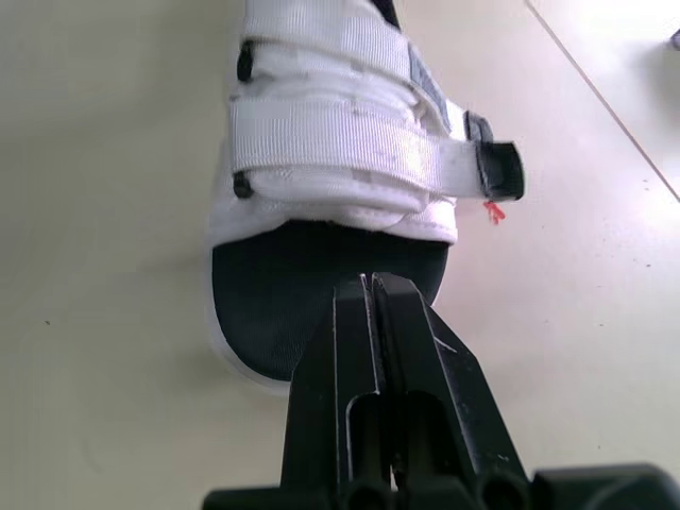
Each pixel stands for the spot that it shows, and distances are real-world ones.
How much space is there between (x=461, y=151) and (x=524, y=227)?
0.380 ft

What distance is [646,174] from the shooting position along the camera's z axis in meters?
0.283

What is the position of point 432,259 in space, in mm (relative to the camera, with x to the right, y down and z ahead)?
(35, 2, 149)

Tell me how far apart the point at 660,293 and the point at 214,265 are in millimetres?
254

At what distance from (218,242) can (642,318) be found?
0.764 ft

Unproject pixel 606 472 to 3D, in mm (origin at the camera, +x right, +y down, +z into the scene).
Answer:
(31, 25, 47)

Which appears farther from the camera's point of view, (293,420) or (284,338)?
(284,338)

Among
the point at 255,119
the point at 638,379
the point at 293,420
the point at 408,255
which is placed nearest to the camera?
the point at 293,420

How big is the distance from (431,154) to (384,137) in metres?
0.019

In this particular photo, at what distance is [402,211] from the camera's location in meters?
0.130

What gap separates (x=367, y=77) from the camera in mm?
129

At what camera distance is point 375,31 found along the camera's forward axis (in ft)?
0.428

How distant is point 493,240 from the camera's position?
22.1 centimetres

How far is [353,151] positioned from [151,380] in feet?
0.391

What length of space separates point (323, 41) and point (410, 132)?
0.125 ft

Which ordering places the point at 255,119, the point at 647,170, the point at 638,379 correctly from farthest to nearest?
1. the point at 647,170
2. the point at 638,379
3. the point at 255,119

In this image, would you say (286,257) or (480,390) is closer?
(480,390)

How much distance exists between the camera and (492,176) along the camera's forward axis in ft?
0.449

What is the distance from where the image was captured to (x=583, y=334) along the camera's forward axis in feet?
0.693

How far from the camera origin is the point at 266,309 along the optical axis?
12.7 centimetres

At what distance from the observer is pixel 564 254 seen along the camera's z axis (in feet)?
0.755

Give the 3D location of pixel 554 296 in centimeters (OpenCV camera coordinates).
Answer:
(11.5, 2.3, 21.6)

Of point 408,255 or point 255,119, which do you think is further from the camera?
point 408,255
